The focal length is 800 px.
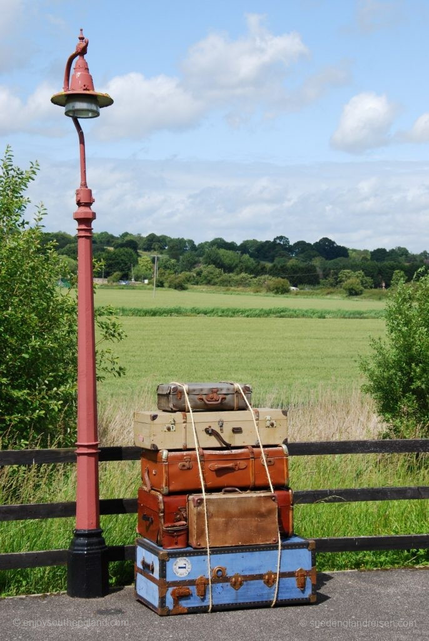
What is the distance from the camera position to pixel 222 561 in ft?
18.8

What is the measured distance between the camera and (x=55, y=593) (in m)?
6.17

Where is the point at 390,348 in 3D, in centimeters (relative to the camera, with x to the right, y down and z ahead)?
(272, 43, 1231)

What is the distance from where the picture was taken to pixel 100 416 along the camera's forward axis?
12445mm

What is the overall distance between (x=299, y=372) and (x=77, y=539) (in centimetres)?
2513

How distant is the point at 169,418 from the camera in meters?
5.89

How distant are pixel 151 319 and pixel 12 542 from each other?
176ft

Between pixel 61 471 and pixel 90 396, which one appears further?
pixel 61 471

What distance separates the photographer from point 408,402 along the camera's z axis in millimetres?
11789

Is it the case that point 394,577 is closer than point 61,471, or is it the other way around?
point 394,577

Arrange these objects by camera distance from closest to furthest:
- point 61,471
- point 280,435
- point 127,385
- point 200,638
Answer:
point 200,638 → point 280,435 → point 61,471 → point 127,385

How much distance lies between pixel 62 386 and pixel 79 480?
336 centimetres

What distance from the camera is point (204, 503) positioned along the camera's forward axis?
225 inches

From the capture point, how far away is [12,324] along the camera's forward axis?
9.18 m

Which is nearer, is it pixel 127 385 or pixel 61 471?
pixel 61 471

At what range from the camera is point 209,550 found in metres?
5.70

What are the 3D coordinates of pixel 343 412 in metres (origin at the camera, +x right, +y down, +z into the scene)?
(2.22, 1.58, 13.77)

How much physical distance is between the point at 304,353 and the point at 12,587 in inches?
1281

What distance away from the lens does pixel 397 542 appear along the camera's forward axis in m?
6.81

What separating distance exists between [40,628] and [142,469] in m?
1.39

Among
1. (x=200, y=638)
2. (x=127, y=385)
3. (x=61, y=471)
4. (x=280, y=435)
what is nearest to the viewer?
(x=200, y=638)

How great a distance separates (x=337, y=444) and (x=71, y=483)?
3.43m

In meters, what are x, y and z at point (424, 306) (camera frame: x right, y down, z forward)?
(3.14, -0.21, 11.90)
